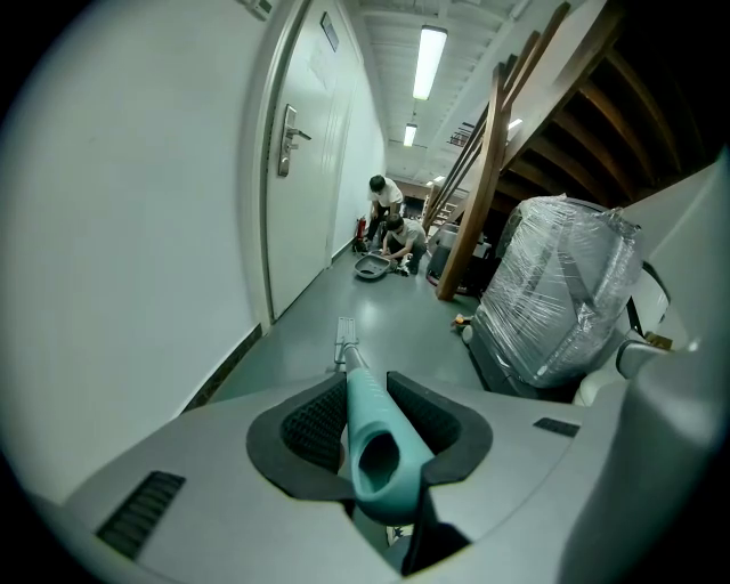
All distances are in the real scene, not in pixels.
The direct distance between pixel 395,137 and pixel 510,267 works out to 4.74 m.
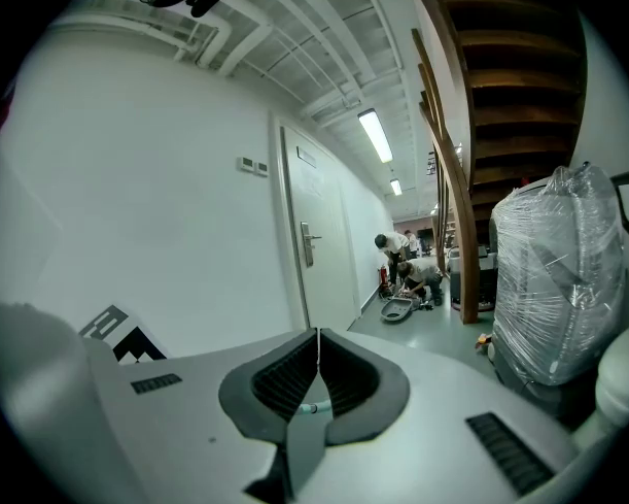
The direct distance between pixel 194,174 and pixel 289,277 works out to 0.81 m.
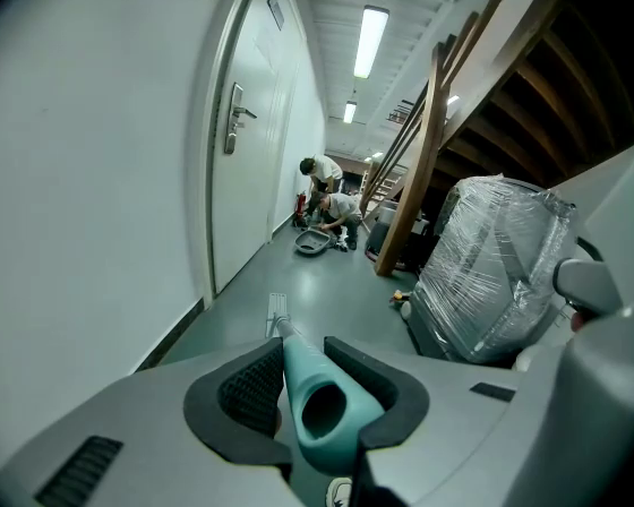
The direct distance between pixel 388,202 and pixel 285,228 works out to 1.46 m.
